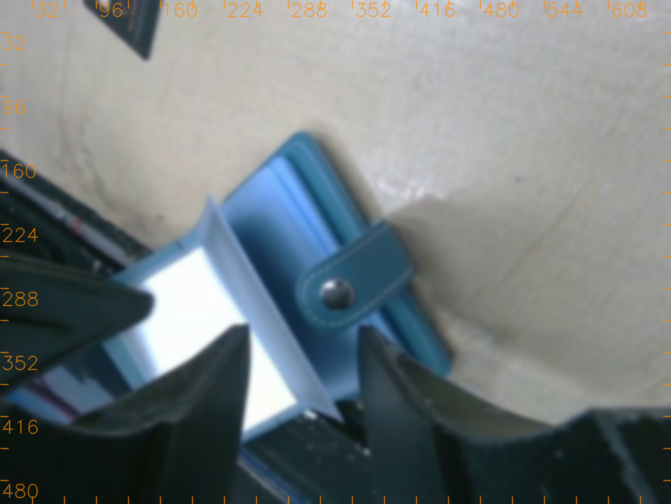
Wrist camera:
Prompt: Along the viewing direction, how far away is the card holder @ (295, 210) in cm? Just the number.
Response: 16.8

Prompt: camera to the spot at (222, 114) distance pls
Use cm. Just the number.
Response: 19.3

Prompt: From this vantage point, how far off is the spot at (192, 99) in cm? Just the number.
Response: 20.0

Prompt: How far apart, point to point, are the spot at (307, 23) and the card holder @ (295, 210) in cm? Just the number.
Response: 6.5

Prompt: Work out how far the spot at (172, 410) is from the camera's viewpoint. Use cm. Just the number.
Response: 7.4

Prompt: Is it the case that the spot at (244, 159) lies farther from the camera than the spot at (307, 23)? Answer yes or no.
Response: Yes

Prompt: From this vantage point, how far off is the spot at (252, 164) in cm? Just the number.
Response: 19.3

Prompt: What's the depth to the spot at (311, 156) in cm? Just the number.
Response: 16.5

